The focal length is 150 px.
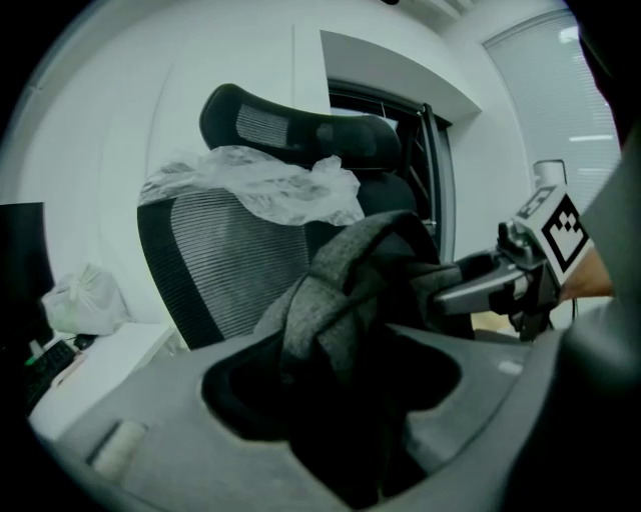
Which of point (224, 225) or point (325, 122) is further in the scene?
point (325, 122)

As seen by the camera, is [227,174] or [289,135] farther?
[289,135]

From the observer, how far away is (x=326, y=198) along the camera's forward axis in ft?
0.672

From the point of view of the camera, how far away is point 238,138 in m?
0.158

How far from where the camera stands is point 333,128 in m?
0.232

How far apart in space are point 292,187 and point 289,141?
9.2 centimetres

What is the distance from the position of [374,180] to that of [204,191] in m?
0.302

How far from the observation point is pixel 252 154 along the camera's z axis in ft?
0.538

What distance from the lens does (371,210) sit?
28.3cm

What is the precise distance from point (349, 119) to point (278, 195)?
233 millimetres

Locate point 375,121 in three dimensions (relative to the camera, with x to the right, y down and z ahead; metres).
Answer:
(0.106, -0.287, 0.254)

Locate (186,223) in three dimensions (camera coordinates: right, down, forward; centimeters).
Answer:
(-16.0, -3.6, 13.7)

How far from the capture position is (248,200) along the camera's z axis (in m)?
0.166

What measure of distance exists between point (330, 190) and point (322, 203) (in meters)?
0.025

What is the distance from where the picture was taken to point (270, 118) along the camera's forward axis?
177 mm

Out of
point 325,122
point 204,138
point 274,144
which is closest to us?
point 204,138

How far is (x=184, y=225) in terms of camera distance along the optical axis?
13.6cm

